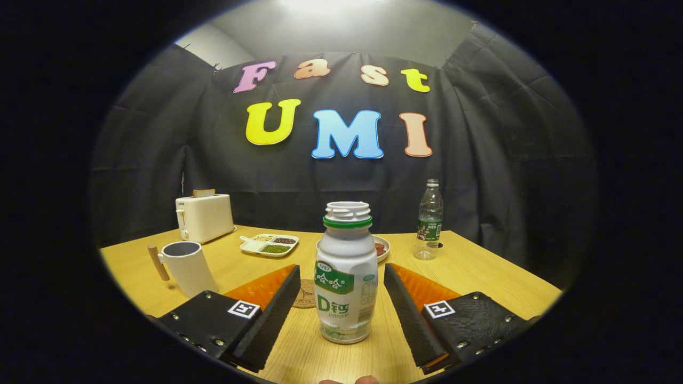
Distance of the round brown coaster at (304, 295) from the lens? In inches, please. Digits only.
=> 10.0
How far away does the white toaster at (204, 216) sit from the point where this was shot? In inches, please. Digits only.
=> 18.2
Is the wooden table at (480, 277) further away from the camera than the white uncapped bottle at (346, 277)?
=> Yes
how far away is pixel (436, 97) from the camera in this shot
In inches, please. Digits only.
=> 32.9
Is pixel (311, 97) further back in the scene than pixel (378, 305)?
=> Yes
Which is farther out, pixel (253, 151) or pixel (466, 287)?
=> pixel (253, 151)
